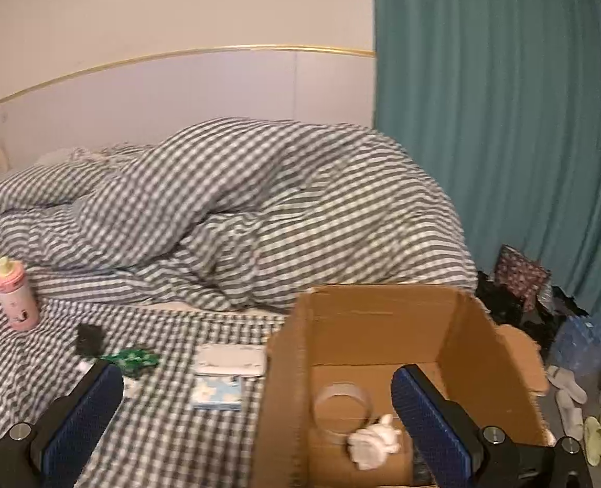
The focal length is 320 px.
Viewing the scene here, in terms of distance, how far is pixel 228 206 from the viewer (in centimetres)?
55.4

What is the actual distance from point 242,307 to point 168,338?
0.507ft

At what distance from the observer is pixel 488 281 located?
1.701m

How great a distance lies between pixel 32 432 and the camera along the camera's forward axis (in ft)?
0.162

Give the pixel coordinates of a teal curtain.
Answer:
(521, 102)

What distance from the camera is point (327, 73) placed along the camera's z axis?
121.0 cm

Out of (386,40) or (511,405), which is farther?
(386,40)

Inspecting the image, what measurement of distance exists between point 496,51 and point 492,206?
2.762 ft

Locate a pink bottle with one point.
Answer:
(15, 300)

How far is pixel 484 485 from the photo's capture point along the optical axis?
4.9 cm

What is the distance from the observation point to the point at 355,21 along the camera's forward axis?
1.106 meters

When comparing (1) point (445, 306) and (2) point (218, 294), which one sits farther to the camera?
(2) point (218, 294)

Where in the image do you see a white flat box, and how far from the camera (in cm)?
(230, 360), 46.3 cm

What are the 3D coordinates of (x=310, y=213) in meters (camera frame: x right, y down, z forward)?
(0.017, -0.053, 0.558)

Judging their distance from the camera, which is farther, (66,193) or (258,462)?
(66,193)

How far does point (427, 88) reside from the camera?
1280 millimetres

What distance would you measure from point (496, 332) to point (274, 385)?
0.909 ft

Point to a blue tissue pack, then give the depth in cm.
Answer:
(218, 393), 40.3 cm

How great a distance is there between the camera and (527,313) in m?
1.536

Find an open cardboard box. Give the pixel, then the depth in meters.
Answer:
(369,322), 0.440 meters

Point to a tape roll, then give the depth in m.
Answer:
(341, 407), 0.404 m

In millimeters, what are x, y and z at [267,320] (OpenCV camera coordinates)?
(-58, 137, 570)

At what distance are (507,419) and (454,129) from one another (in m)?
1.406
